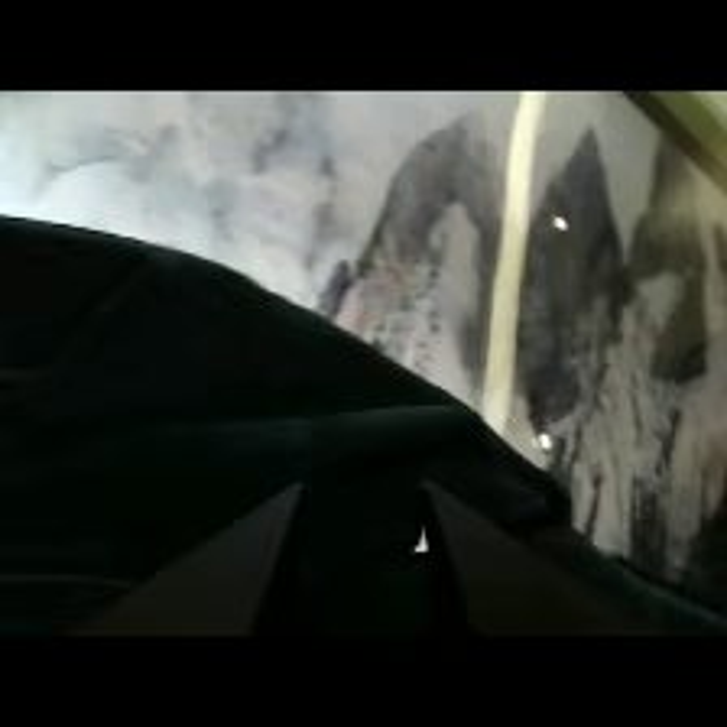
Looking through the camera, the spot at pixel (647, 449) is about 731 mm away.
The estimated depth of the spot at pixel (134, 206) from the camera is 448 mm.
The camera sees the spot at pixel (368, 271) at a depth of 550 mm.
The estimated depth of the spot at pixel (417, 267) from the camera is 584 mm.
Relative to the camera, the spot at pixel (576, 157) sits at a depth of 774 mm.
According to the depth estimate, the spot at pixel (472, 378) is 594 mm from the camera.
